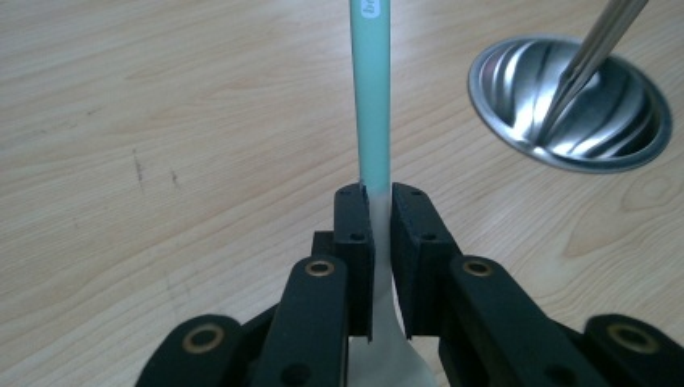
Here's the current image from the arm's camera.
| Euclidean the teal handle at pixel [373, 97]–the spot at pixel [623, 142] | 239 millimetres |
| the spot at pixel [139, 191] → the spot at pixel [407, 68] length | 219 millimetres |
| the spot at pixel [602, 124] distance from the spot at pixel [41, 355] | 367 millimetres |
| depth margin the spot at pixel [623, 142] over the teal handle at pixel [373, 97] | 148 millimetres |
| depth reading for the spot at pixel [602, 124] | 245 millimetres |
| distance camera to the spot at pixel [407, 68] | 286 millimetres |
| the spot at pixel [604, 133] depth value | 242 millimetres |
